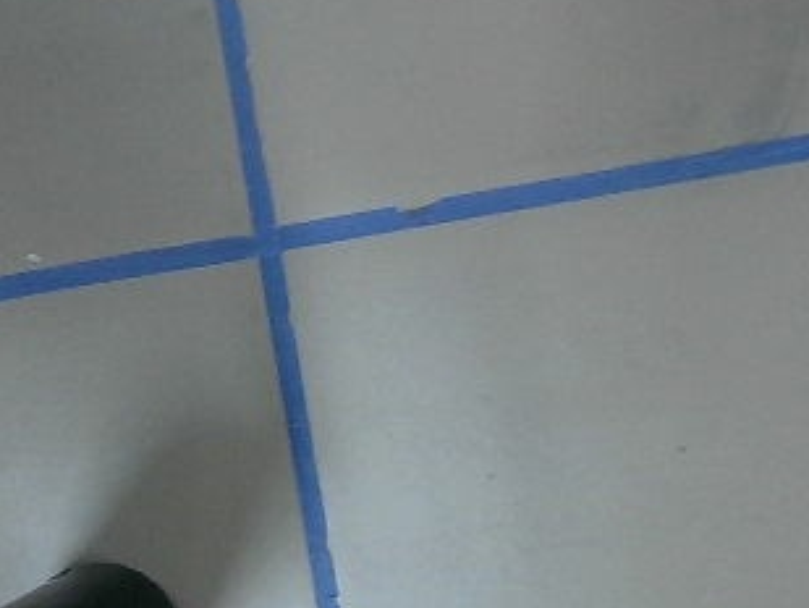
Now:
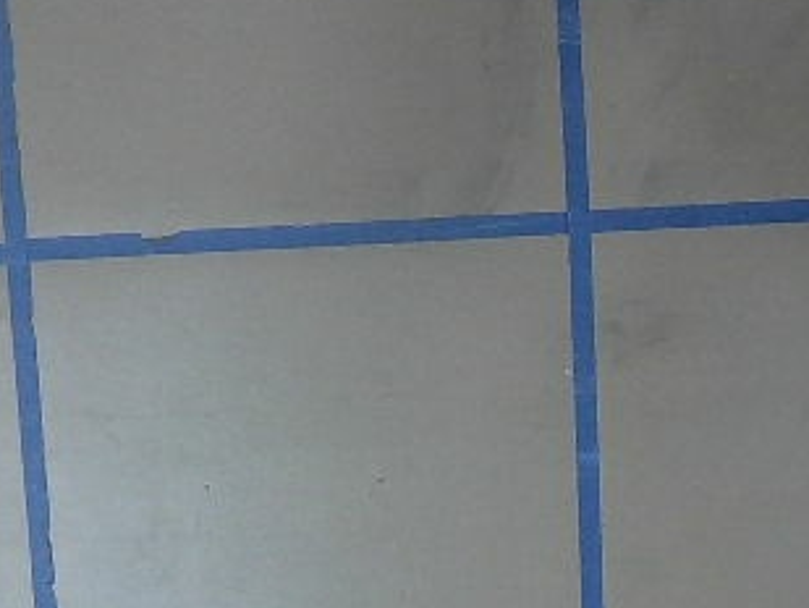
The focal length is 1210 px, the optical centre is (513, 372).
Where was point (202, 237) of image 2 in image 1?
[462, 202]
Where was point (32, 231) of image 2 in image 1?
[281, 219]
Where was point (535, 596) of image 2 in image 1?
out of view
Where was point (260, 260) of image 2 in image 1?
[526, 220]
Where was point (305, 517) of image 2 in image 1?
[601, 499]
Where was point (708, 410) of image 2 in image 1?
out of view
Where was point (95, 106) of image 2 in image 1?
[333, 73]
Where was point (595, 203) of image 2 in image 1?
out of view
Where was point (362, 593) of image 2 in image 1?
[673, 577]
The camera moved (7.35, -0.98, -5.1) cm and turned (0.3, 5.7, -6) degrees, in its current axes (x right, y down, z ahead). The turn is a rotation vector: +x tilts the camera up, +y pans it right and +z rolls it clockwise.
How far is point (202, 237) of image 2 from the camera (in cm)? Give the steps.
In image 1: (462, 202)
Lens distortion: small
With the camera's turn undone = (462, 202) rotated by (-0.3, -5.7, 6) degrees = (359, 196)
Disparity in x = 359 - 202 = 157 px
Pixels from centre = 359 - 513 = -154 px
Depth = (focal length * move right - pixels from centre * move ahead) / disparity = (1210 * 7.35 - (-154) * (-5.1)) / 157 = (8893.5 - 785.4) / 157 = 8108.1 / 157 = 51.6 cm
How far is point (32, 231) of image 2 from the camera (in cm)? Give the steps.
In image 1: (281, 219)
Lens distortion: small
With the camera's turn undone = (281, 219) rotated by (-0.3, -5.7, 6) degrees = (171, 192)
Disparity in x = 171 - 32 = 139 px
Pixels from centre = 171 - 513 = -342 px
Depth = (focal length * move right - pixels from centre * move ahead) / disparity = (1210 * 7.35 - (-342) * (-5.1)) / 139 = (8893.5 - 1744.2) / 139 = 7149.3 / 139 = 51.4 cm
